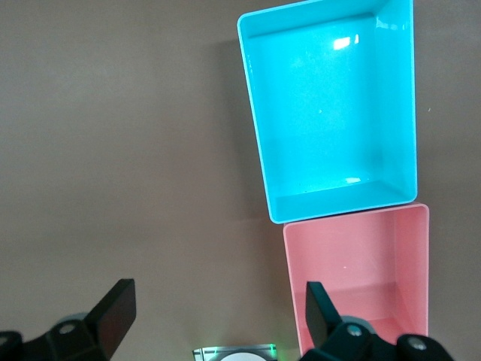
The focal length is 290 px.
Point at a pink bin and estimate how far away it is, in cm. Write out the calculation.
Pixel: (368, 256)
Opposite edges: (291, 288), (428, 269)
Size in pixels = sqrt((428 - 291)^2 + (288 - 269)^2) = 138 px
True size ≈ 26.4 cm
Distance = focal length * true size / size in pixels = 290 * 26.4 / 138 = 55.5 cm
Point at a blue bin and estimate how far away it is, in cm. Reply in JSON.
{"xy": [329, 63], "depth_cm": 51.0}
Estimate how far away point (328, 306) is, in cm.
12.2
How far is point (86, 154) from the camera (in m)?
0.56
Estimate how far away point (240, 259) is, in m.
0.61
